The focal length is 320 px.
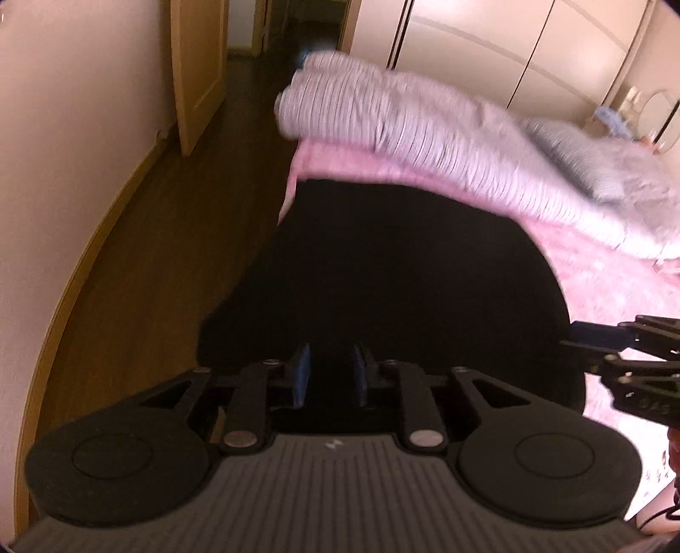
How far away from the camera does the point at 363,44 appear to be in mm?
1604

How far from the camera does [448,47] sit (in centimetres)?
155.8

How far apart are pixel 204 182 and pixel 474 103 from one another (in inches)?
48.11

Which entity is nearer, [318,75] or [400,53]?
[318,75]

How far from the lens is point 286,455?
5.4cm

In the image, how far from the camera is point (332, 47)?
273.7 cm

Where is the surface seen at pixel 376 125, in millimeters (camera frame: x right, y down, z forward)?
(94, -337, 685)

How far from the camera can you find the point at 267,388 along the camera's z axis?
8.5 centimetres

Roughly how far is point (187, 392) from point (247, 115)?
2.035 m

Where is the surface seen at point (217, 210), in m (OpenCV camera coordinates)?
(-0.519, -0.255, 1.295)

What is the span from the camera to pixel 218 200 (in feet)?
4.359

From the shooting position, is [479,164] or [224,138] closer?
[479,164]

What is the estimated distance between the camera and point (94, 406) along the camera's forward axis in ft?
2.492

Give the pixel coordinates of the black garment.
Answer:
(404,277)

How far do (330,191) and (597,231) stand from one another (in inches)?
40.07

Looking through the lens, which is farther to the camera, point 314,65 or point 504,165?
point 314,65

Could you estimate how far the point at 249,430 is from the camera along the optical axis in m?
0.062

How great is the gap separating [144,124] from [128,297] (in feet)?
2.760

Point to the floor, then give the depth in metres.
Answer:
(149, 255), 1.114 metres
